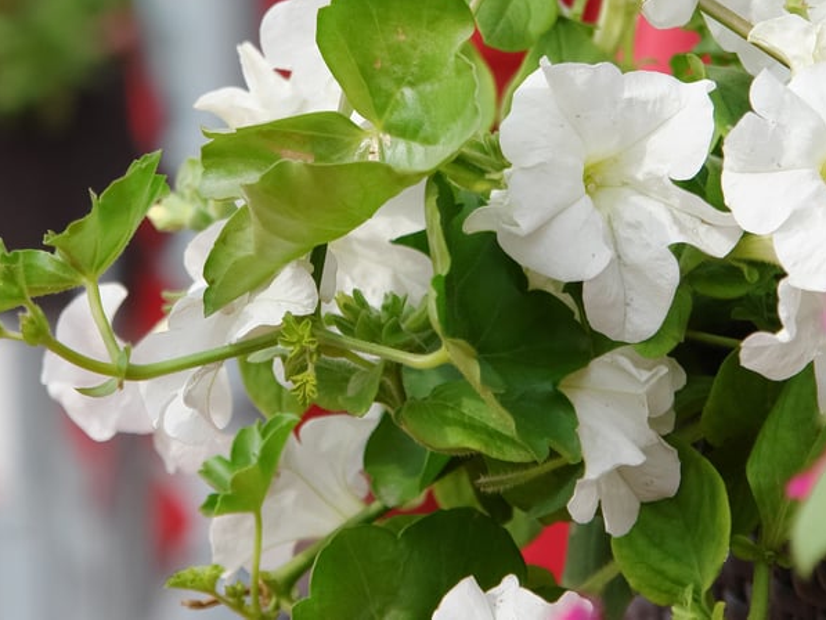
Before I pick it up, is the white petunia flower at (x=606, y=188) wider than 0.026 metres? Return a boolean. true
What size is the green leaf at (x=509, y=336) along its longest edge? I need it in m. approx. 0.069 metres
